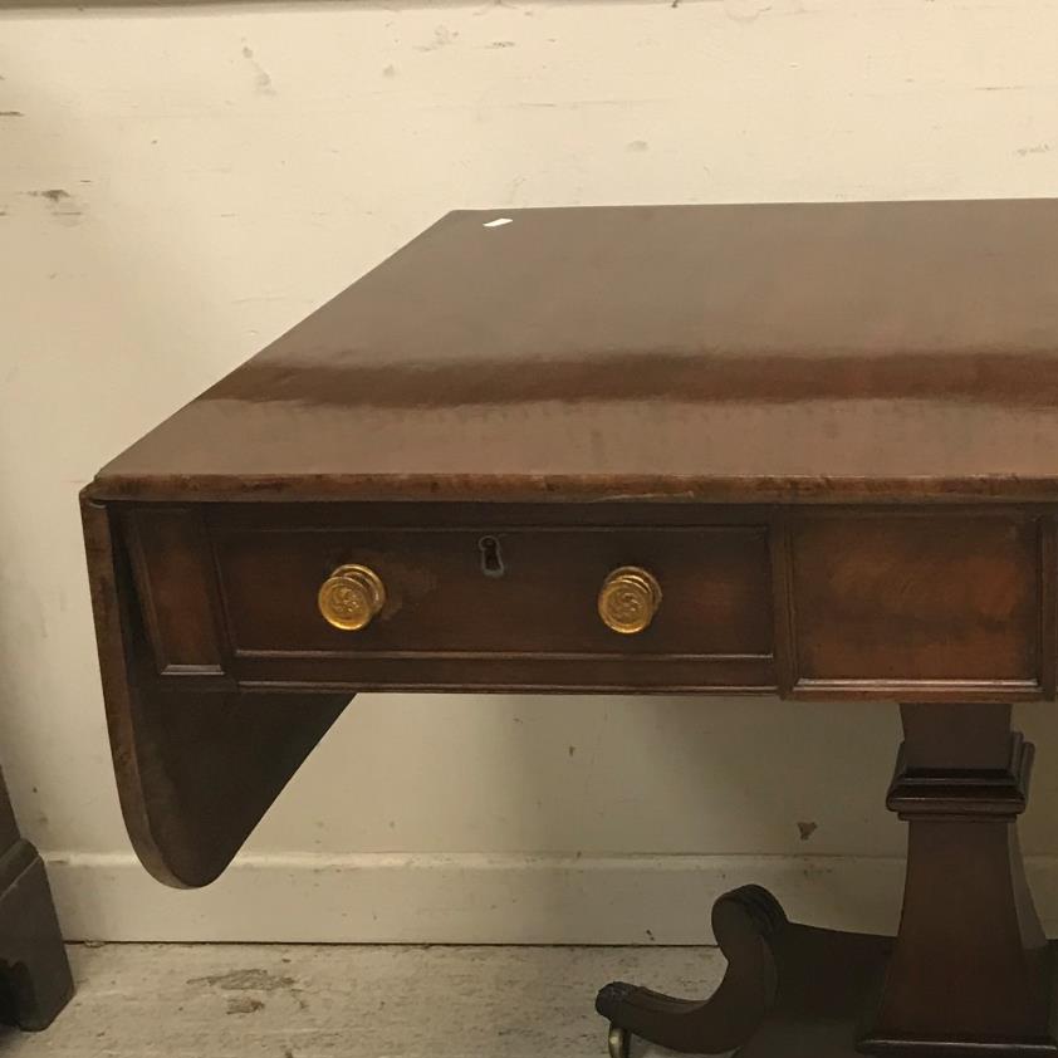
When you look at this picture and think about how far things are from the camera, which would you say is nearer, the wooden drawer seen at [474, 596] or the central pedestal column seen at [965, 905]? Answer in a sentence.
Checking the wooden drawer seen at [474, 596] against the central pedestal column seen at [965, 905], the one with less depth is the wooden drawer.
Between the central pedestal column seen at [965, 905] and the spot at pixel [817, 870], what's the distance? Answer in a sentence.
In the real scene, the central pedestal column seen at [965, 905] and the spot at pixel [817, 870] are separated by 0.50 metres, point to point.
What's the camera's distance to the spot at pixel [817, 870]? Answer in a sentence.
From where the picture was taken, the spot at pixel [817, 870] is about 2.48 metres away.
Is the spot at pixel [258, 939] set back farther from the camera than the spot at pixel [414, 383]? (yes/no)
Yes
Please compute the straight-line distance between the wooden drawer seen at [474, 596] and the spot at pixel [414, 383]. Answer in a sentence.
The straight-line distance between the wooden drawer seen at [474, 596] and the spot at pixel [414, 383] is 0.14 metres.
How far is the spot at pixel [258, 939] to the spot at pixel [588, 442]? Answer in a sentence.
Measured in 3D, the distance from the spot at pixel [258, 939] to the spot at pixel [588, 442] is 1.04 metres.
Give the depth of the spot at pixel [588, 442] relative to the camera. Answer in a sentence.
The estimated depth of the spot at pixel [588, 442] from the camera is 1.65 metres.
